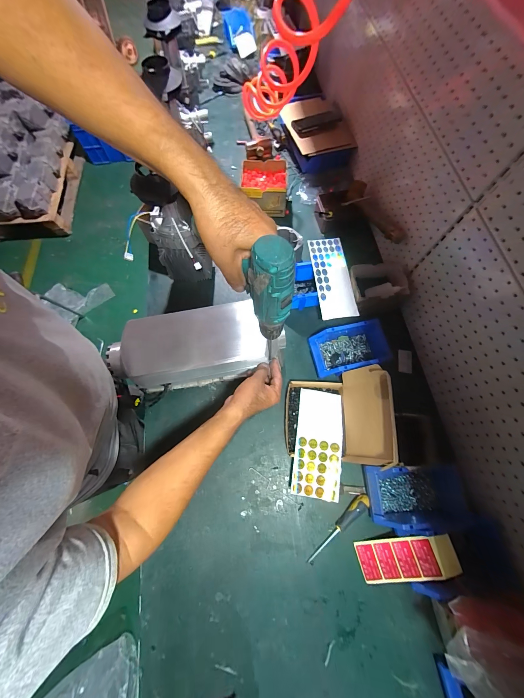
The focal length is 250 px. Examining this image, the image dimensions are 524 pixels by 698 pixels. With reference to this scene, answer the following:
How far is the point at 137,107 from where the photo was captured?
220 mm

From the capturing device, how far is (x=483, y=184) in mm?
461

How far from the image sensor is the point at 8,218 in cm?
157.6

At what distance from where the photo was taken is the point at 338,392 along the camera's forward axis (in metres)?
0.659

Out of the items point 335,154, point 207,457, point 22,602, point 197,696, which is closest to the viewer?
point 22,602

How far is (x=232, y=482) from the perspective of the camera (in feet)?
1.971

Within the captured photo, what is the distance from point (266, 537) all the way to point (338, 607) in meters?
0.197

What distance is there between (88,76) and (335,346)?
0.645 m

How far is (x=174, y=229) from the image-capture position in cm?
57.6

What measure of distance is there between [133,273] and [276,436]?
149.6cm

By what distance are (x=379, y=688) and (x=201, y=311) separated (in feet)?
2.668

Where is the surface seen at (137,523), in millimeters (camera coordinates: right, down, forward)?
(-160, 225, 325)

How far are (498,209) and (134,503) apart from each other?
746 mm

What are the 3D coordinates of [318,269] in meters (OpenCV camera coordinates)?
(0.159, -0.223, 0.709)

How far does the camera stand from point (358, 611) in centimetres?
53.0

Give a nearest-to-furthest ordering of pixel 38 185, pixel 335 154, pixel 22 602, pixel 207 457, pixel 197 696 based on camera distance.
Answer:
pixel 22 602 < pixel 207 457 < pixel 197 696 < pixel 335 154 < pixel 38 185

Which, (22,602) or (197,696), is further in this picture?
(197,696)

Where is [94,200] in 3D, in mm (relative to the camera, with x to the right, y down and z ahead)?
(-1238, -1099, 1866)

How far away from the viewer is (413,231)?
652 millimetres

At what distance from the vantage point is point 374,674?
0.491 meters

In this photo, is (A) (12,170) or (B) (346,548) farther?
(A) (12,170)

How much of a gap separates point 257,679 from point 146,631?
23.5 cm
